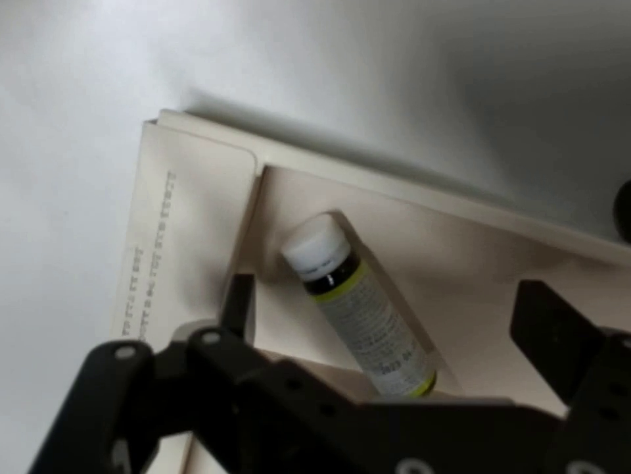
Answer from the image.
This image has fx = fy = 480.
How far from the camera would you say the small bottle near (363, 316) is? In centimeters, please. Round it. ~17 cm
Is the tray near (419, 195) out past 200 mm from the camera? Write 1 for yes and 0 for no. 0
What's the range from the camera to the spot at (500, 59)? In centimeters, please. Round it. ~16 cm
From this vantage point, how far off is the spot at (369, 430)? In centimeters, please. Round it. ~8 cm
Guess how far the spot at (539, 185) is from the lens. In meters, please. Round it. ~0.18 m
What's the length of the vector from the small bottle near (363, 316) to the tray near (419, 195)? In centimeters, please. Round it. ~5 cm
